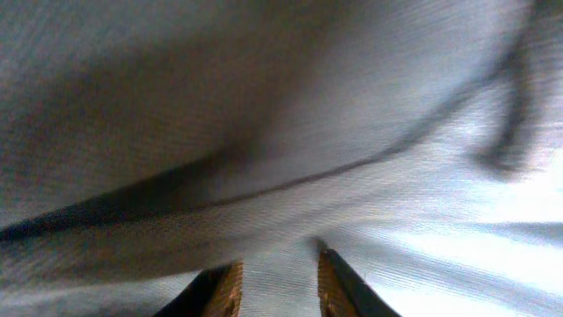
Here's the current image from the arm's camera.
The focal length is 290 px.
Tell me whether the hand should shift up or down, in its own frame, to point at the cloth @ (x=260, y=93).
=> Up.
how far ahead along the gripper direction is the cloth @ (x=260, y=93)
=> 0.009 m.
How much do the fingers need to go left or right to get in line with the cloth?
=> Left 0.005 m.
